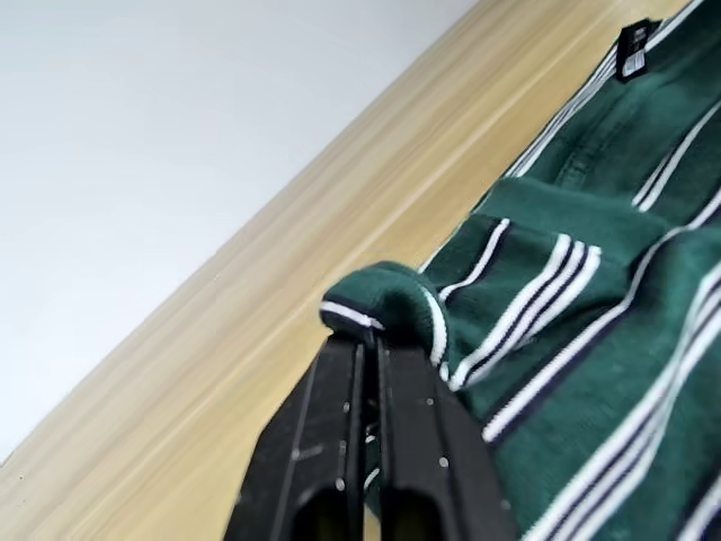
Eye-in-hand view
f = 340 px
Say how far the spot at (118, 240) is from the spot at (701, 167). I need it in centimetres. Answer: 56.5 cm.
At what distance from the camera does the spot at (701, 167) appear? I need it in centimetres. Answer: 15.6 cm.
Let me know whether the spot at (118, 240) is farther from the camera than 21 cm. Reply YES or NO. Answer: YES.
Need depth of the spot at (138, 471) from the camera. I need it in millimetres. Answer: 269 mm.
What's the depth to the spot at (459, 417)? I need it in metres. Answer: 0.061 m.
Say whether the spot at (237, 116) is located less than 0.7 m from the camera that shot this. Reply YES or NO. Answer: YES.
